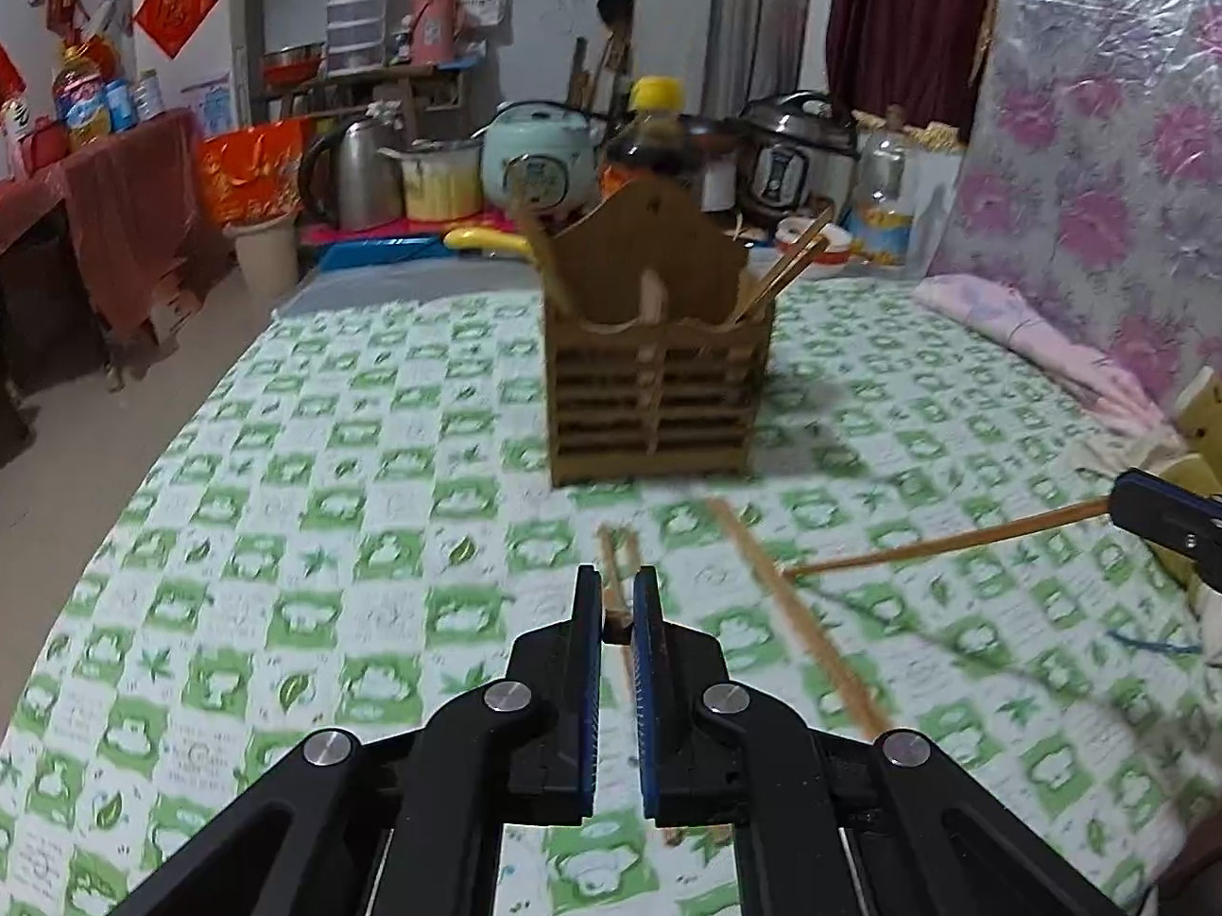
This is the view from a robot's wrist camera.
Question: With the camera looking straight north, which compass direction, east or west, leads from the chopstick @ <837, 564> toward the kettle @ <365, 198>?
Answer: west

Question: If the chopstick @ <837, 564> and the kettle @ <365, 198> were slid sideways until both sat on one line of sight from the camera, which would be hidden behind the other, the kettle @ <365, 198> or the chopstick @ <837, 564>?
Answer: the kettle

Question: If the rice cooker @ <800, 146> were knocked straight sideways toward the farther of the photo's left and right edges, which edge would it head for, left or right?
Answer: left

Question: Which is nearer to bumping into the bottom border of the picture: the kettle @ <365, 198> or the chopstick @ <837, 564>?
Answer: the chopstick

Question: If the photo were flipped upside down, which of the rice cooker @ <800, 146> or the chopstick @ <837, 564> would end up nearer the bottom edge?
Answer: the rice cooker

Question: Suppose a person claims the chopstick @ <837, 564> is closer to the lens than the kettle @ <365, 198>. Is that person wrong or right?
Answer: right

